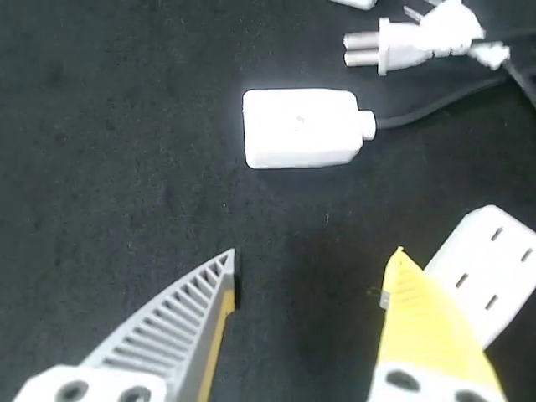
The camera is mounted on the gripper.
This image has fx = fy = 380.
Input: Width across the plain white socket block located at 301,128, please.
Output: 3.4 centimeters
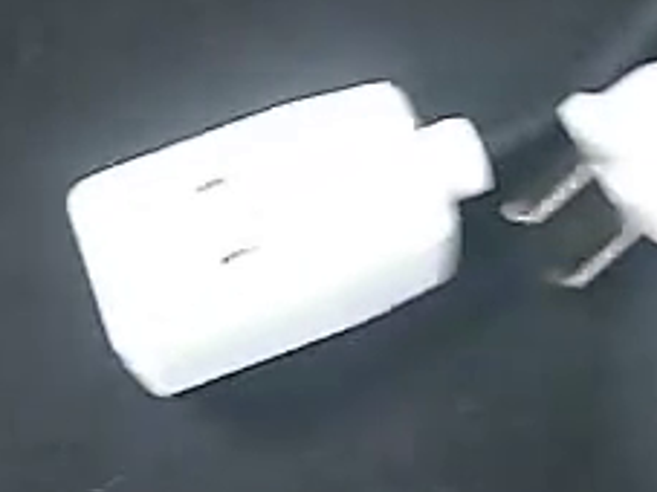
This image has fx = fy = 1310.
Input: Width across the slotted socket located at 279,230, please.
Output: 3.2 centimeters
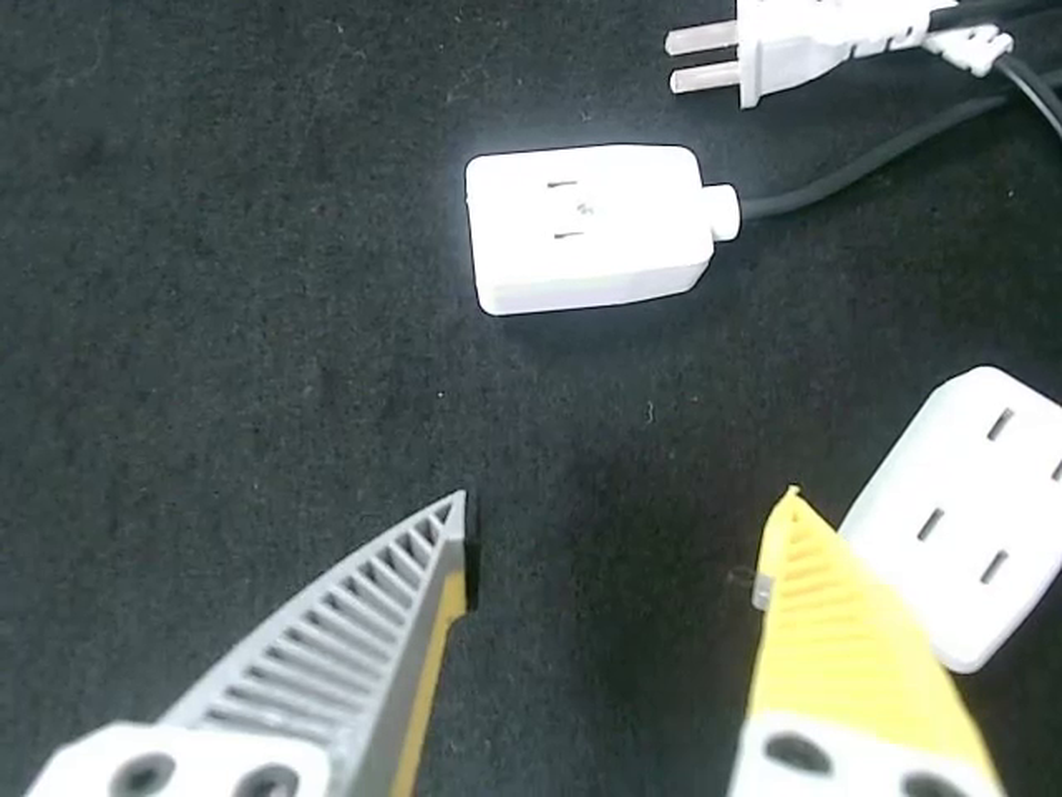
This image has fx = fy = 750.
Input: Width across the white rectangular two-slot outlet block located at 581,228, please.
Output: 3.3 centimeters
